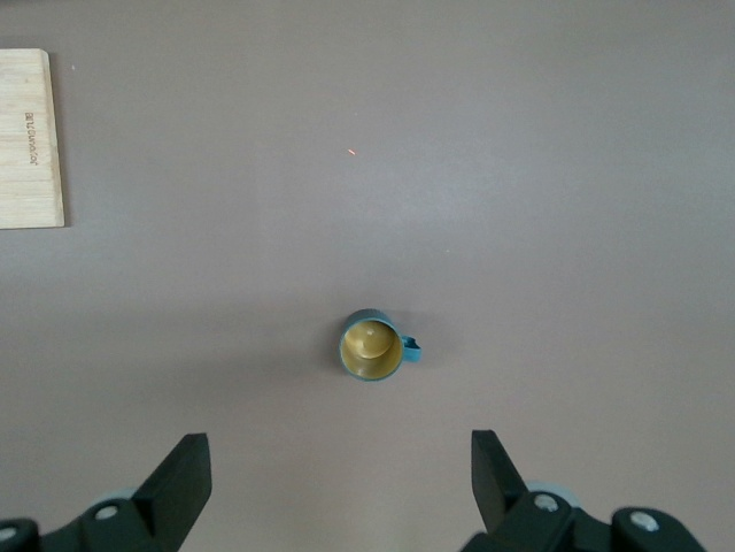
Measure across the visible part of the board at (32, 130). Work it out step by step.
True size ≈ 23.8 cm
Endpoints: (32, 50), (32, 227)
Apparent size = 227 − 50 = 177 px
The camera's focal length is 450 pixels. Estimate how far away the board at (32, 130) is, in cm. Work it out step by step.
Depth = focal length × true size / apparent size = 450 × 23.8 / 177 = 60.5 cm
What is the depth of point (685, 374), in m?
0.662
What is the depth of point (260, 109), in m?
0.619
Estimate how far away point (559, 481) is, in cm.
67.5
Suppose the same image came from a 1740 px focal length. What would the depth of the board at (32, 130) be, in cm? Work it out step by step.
Depth = focal length × true size / apparent size = 1740 × 23.8 / 177 = 234.0 cm
